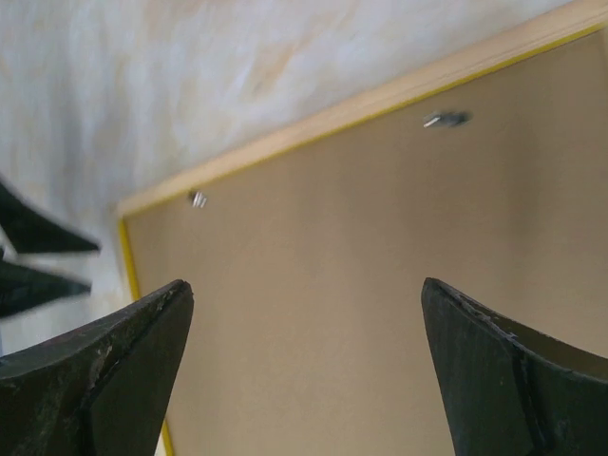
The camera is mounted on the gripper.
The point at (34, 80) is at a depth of 0.52 metres.
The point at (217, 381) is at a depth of 0.37 metres.
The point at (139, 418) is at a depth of 0.10 metres.
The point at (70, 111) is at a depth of 0.48 metres.
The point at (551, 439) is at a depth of 0.07 metres.
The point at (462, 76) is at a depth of 0.23 metres.
